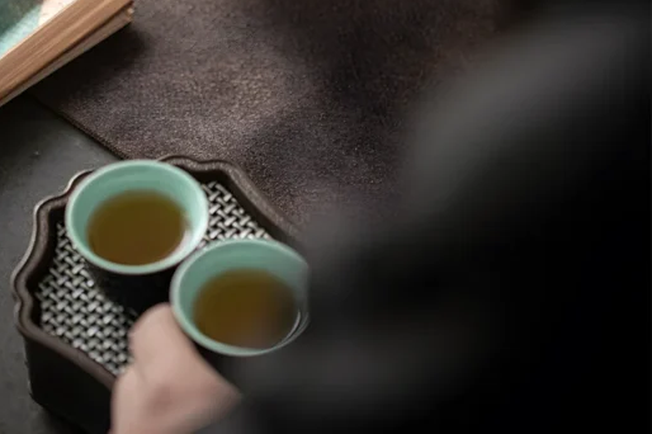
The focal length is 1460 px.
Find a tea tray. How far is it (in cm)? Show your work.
Pixel: (86, 314)
Endpoints: (28, 369), (241, 171)
Size in the image = √((241 − 28)² + (369 − 171)²) = 291 px
True size ≈ 14.0 cm
Distance = focal length × true size ÷ size in the image = 1460 × 14.0 ÷ 291 = 70.2 cm
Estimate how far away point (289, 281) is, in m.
0.680
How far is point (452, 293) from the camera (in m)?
0.603
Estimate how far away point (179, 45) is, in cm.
85.0
